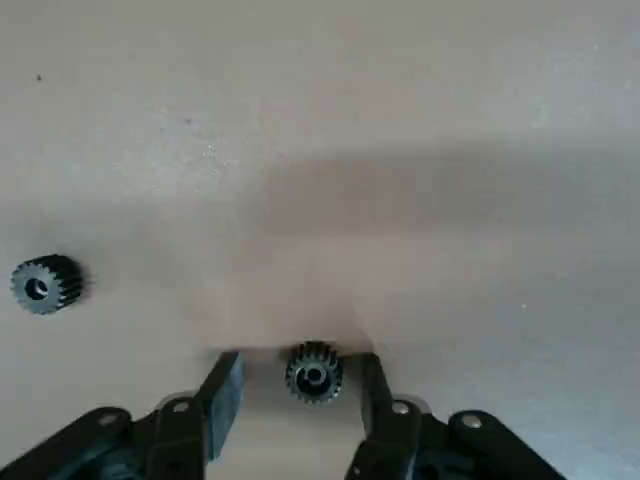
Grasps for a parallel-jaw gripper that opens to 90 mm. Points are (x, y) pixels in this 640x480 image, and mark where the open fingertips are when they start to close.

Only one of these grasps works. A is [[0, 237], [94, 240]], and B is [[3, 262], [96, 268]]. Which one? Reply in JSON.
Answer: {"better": "B", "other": "slips"}

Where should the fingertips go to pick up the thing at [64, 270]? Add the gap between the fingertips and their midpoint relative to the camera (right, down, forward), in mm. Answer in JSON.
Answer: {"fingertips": [[25, 230], [77, 332]], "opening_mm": 45, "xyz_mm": [-107, 15, 152]}

